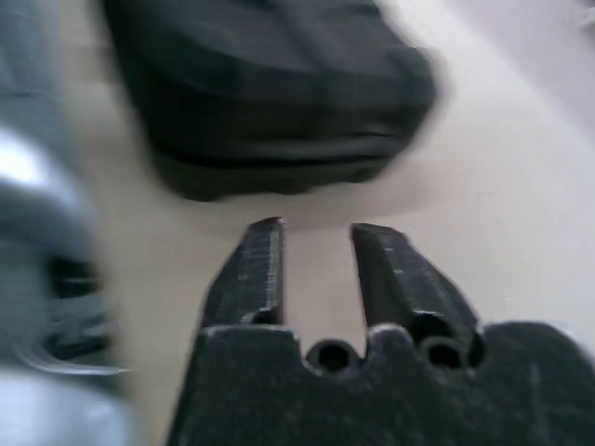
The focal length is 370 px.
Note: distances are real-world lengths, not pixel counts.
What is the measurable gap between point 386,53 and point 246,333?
141mm

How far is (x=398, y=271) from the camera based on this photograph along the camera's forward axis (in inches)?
2.92

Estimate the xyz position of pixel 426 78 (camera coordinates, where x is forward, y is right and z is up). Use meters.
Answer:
(0.159, 0.058, 0.063)

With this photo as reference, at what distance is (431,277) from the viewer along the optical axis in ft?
0.24

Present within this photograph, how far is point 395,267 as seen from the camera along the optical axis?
0.248 ft

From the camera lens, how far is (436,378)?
0.06 metres

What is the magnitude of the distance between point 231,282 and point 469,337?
4.6cm

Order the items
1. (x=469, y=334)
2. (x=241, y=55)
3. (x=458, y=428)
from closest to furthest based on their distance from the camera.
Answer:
(x=458, y=428)
(x=469, y=334)
(x=241, y=55)

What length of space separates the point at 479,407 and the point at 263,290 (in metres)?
0.04

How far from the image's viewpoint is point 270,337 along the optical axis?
0.06 m

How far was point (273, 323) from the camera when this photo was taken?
66 millimetres

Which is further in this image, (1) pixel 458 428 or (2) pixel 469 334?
(2) pixel 469 334

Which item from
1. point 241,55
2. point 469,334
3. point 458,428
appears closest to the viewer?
point 458,428

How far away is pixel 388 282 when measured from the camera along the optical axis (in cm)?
7.4

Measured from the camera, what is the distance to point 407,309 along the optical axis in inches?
2.66

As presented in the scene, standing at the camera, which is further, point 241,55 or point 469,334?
point 241,55

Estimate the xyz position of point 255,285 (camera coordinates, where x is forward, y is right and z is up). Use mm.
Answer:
(70, -7, -12)

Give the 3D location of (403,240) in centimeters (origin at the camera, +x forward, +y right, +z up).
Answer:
(8.7, 2.6, -0.4)

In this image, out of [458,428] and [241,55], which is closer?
[458,428]

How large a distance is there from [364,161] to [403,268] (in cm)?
9.8

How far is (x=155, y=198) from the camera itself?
0.514 feet

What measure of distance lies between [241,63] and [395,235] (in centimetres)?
7.4
